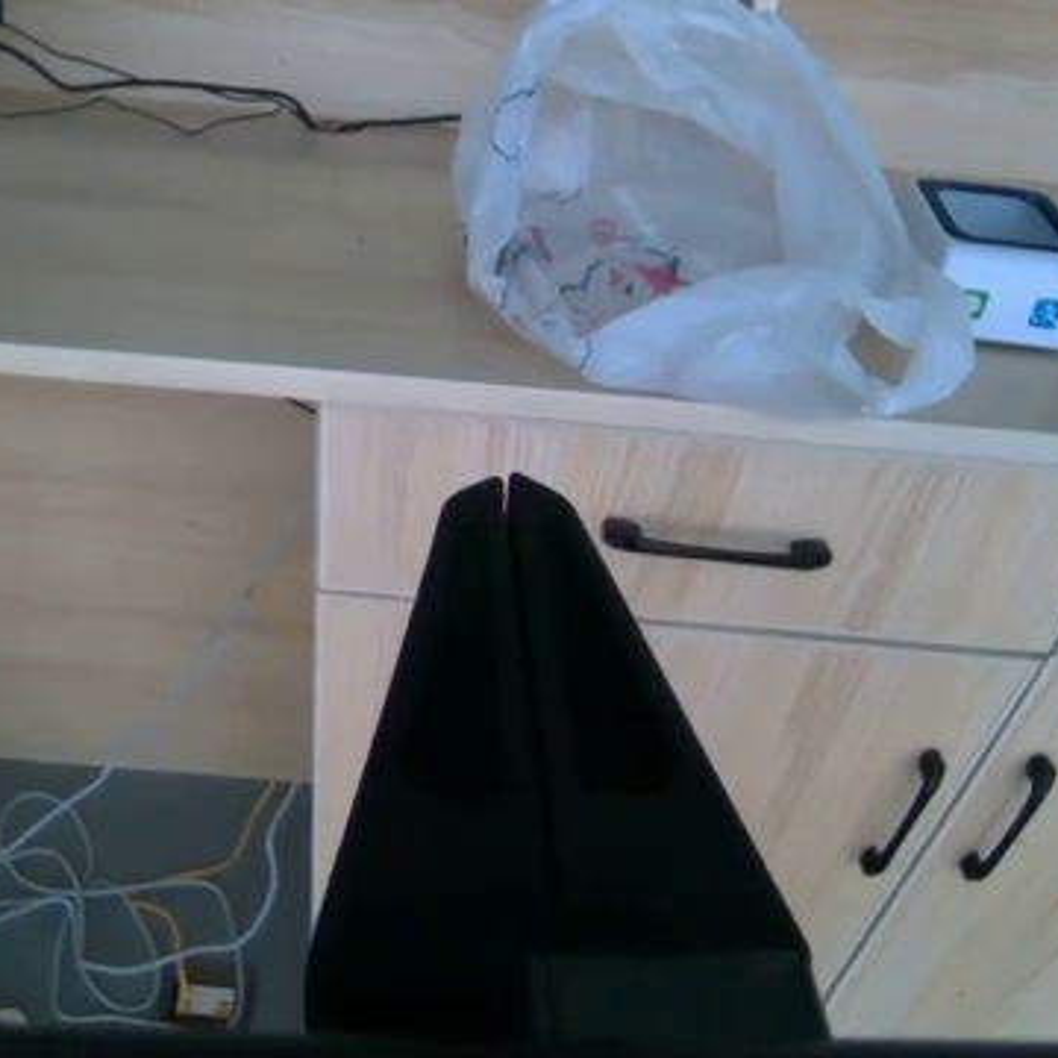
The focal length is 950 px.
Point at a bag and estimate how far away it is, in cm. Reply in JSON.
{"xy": [689, 251], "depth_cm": 64.4}
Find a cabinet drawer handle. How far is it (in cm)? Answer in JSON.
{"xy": [1041, 774], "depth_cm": 64.6}
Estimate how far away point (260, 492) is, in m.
1.145
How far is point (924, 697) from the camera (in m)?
0.617
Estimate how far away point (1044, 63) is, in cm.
84.2
